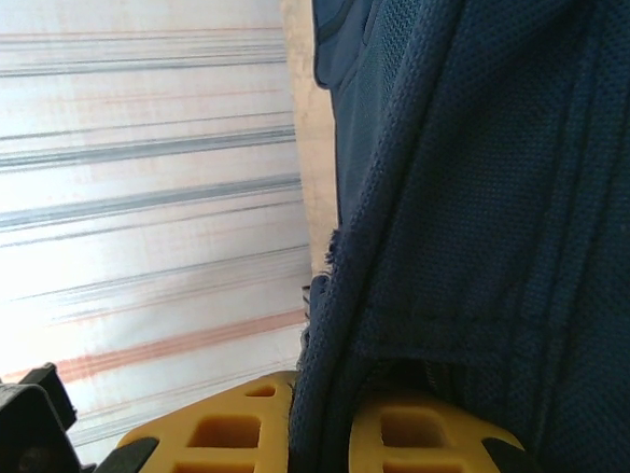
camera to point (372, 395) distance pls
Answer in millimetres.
~76 millimeters
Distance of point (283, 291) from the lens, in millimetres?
~695 millimeters
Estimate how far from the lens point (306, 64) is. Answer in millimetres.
~508 millimeters
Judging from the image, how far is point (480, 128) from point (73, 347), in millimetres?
~684 millimeters
